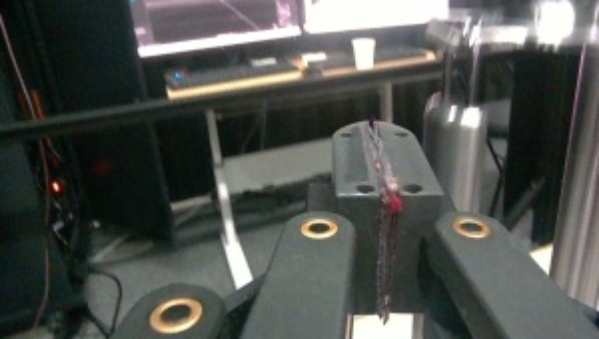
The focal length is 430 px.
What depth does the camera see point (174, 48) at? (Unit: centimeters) 148.0 centimeters.
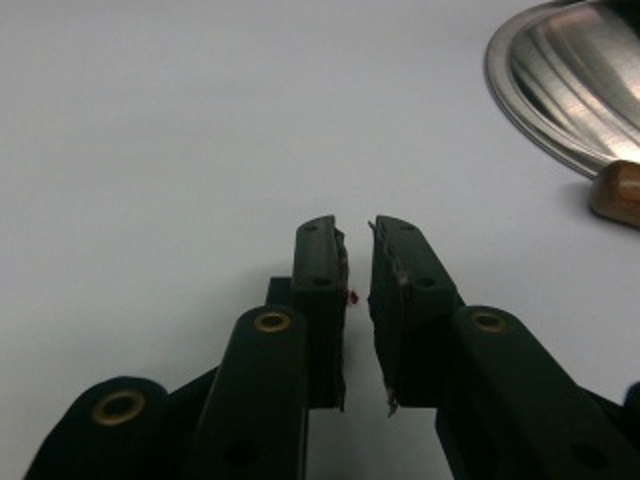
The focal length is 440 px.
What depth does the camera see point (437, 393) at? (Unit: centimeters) 7.7 centimeters.
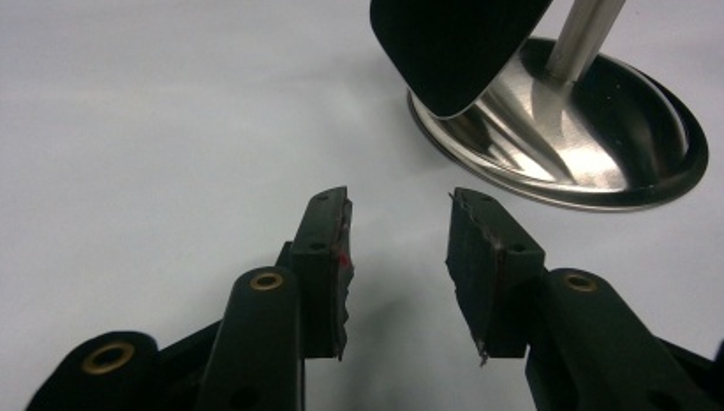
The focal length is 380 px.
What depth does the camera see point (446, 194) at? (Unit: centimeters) 16.0 centimeters.
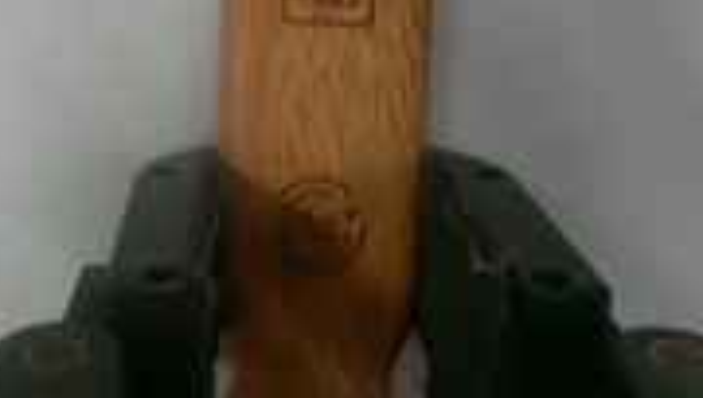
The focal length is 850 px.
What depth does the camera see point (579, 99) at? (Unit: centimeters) 11.7 centimeters.
